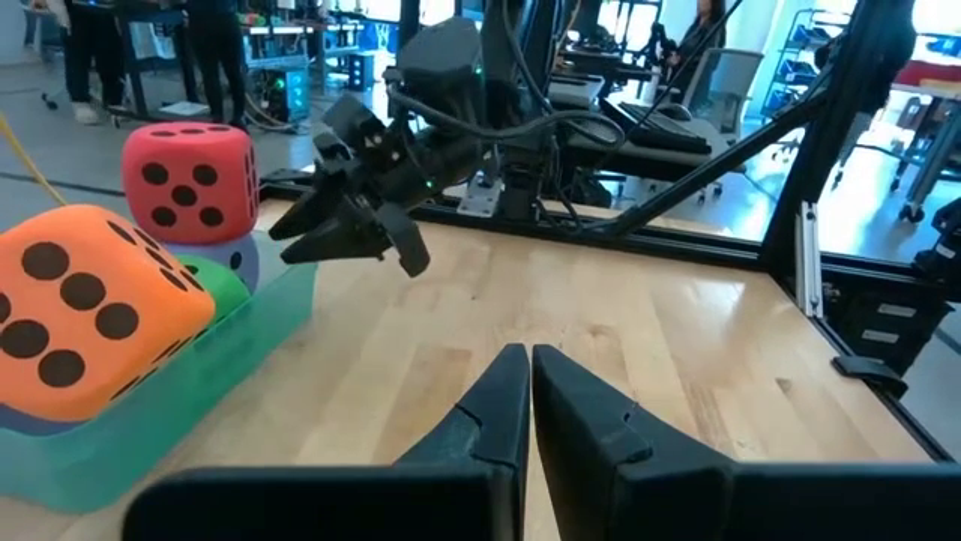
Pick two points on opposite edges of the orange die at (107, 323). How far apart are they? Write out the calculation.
True size: about 9.6 cm
Opposite edges: (107, 211), (107, 404)
Apparent size = 404 - 211 = 193 px
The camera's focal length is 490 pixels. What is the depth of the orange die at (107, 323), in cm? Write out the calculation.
Distance = focal length * true size / apparent size = 490 * 9.6 / 193 = 24.4 cm
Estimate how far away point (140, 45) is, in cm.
360.5
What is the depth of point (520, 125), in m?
0.46
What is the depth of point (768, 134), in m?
0.62
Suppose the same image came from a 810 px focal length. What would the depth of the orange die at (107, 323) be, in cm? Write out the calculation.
Distance = focal length * true size / apparent size = 810 * 9.6 / 193 = 40.3 cm
